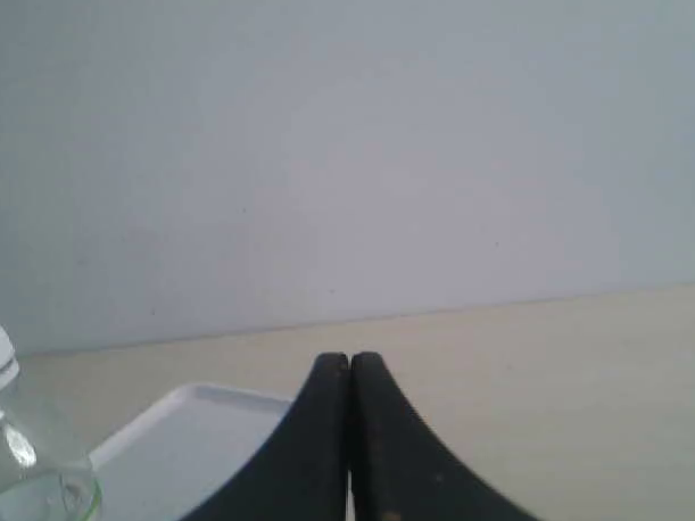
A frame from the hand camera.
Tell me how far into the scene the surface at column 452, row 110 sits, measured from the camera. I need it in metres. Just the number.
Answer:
0.594
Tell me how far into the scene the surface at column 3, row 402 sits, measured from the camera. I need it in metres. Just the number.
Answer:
0.285
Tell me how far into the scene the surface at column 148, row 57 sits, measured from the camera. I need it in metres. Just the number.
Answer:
0.586
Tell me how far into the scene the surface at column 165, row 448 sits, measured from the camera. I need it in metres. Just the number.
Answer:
0.512
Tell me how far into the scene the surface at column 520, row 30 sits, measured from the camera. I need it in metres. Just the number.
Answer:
0.563
